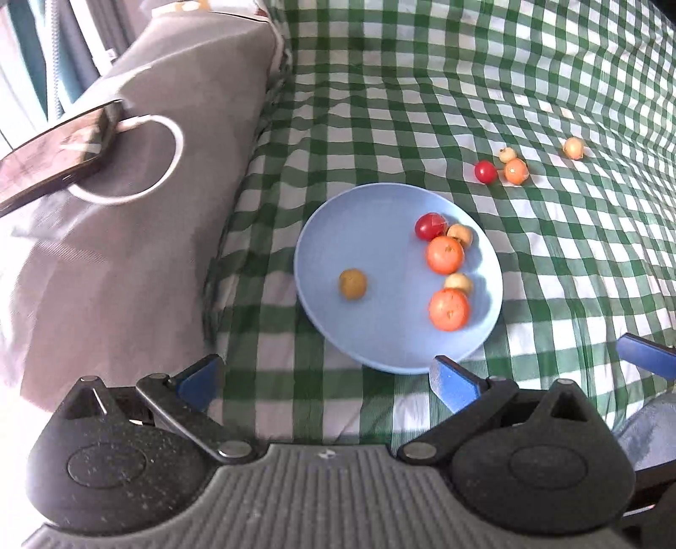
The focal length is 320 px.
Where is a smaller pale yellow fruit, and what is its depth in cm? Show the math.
Pixel: (350, 281)
Endpoints: (352, 268), (352, 300)
Apparent size = 300 - 268 = 32 px
True size: about 2.6 cm
Distance from the camera = focal length * true size / apparent size = 320 * 2.6 / 32 = 26.0 cm
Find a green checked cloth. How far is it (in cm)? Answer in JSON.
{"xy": [409, 92], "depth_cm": 43.1}
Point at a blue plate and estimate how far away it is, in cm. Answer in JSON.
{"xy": [362, 229], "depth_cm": 30.1}
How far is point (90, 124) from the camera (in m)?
0.154
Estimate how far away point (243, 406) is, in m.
0.226
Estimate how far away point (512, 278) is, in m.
0.284
